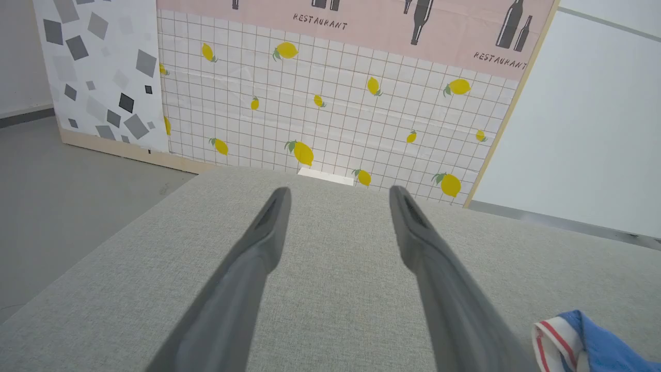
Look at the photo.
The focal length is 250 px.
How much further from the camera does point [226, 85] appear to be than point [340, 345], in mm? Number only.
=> 708
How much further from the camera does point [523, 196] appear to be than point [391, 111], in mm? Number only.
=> 275
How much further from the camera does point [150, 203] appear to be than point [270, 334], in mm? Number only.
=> 684
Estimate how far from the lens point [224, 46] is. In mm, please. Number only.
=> 861
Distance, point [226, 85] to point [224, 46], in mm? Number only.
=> 129
